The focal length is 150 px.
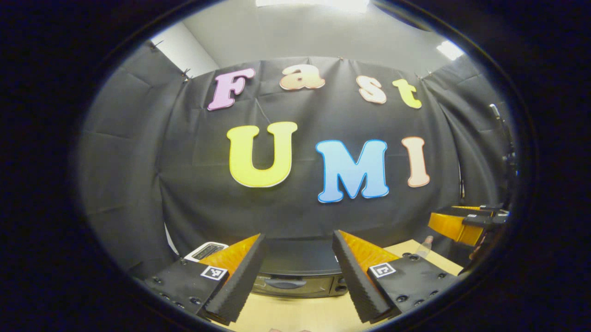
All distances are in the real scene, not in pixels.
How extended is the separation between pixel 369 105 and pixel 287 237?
2.969 feet

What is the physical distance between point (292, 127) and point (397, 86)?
2.922 ft

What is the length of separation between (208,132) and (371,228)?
1039 mm

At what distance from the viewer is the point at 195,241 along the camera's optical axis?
0.645 meters

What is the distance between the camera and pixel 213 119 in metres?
0.684

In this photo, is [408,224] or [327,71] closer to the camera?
[408,224]

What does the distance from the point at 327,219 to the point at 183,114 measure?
110.7 cm

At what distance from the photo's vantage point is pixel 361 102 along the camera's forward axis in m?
0.705

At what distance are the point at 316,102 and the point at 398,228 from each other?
0.924m

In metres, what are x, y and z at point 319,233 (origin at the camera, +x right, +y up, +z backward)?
(0.107, -0.335, -0.615)

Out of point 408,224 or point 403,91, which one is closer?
point 408,224

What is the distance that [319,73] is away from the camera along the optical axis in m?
0.710

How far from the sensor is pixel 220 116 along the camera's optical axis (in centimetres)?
68.6

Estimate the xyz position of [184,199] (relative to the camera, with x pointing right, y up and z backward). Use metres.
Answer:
(-0.636, -0.198, -0.650)

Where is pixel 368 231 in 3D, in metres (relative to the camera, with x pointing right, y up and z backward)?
(0.371, -0.361, -0.631)

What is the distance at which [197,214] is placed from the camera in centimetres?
65.1

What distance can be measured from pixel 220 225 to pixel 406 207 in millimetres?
1022

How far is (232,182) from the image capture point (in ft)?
2.179

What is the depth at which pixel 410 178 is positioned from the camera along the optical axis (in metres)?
0.644

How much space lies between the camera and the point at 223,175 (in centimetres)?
66.6
